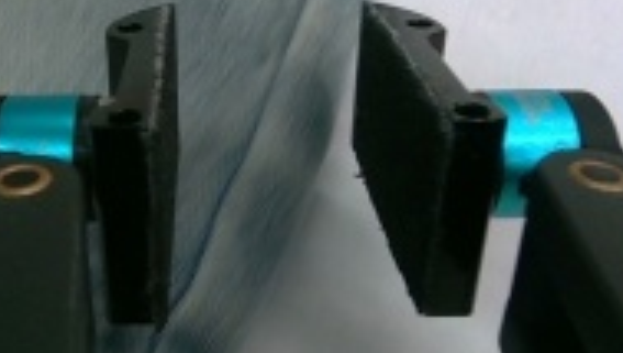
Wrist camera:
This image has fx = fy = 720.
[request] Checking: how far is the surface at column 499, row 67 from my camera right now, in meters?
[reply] 0.132
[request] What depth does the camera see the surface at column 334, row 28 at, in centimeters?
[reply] 12.0
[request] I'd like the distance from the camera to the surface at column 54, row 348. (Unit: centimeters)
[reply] 5.3
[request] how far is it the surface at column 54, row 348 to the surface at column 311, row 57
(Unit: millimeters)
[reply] 75
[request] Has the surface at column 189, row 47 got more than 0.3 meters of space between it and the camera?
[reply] No
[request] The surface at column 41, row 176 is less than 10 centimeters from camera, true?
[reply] Yes
